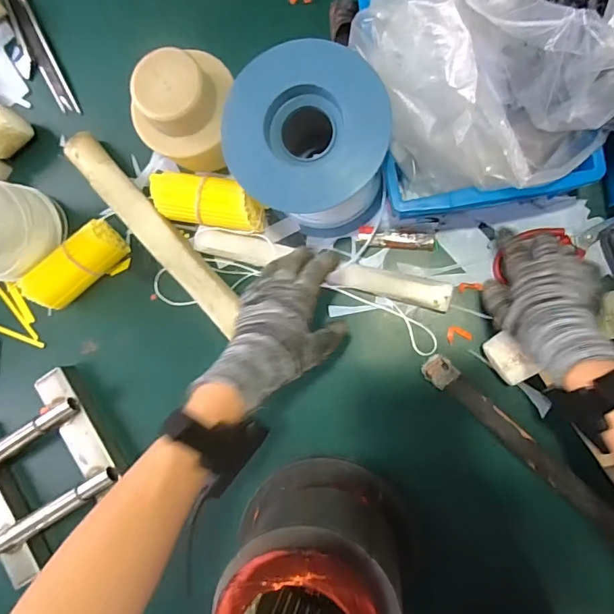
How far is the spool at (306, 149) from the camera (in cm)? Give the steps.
Edge pixels: (307, 37), (307, 234)
Physical size: about 20.0 cm
Size in the image = 234 - 37 = 197 px
Focal length: about 460 px
Distance = focal length * physical size / size in the image = 460 * 20.0 / 197 = 46.7 cm
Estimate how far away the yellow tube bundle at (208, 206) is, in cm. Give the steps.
Edge pixels: (149, 192), (265, 209)
Physical size: about 13.6 cm
Size in the image = sqrt((265 - 149)^2 + (209 - 192)^2) = 117 px
Distance = focal length * physical size / size in the image = 460 * 13.6 / 117 = 53.5 cm
